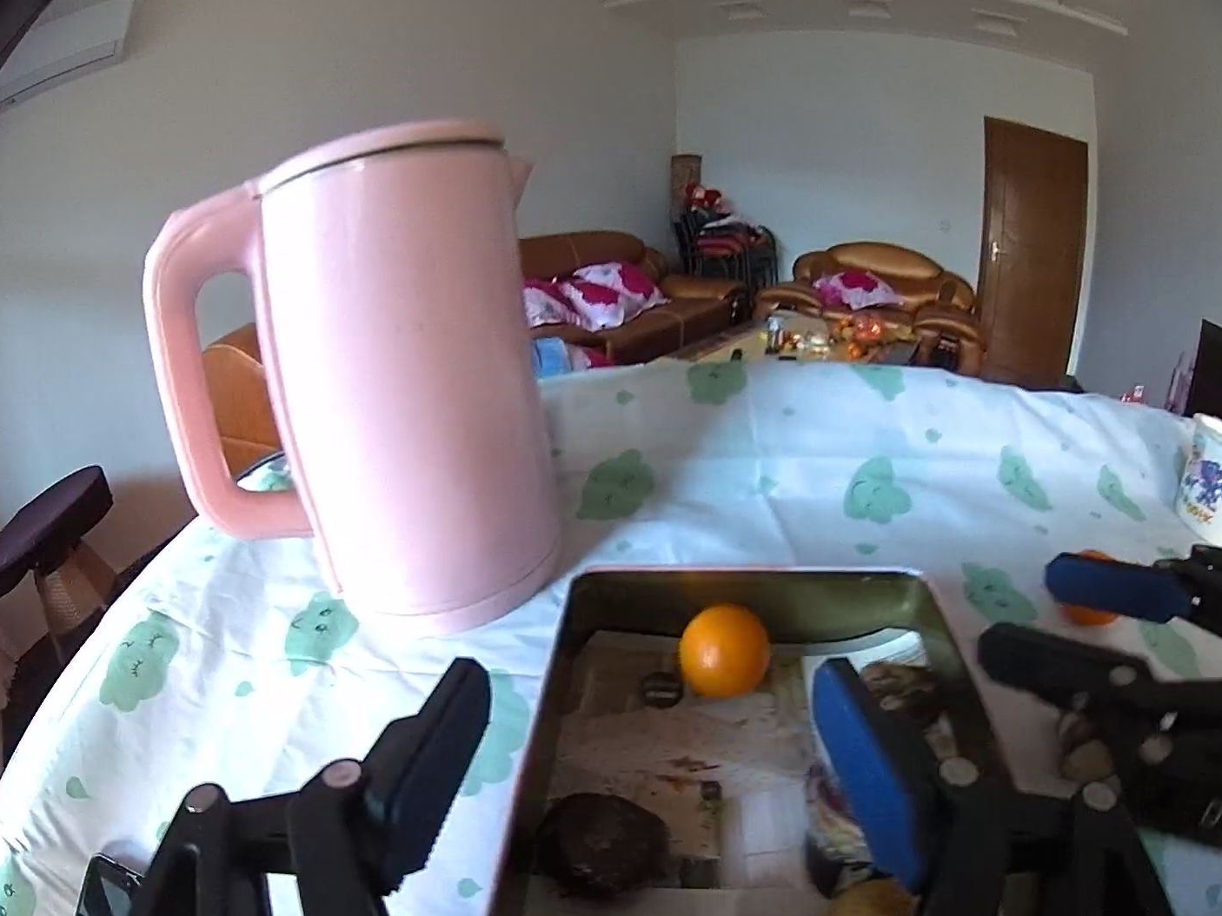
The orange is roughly 3.7 cm across.
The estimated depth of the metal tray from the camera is 21.3 cm.
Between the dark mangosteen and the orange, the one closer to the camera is the dark mangosteen.
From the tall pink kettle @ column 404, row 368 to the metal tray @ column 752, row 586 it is 16.6 cm.
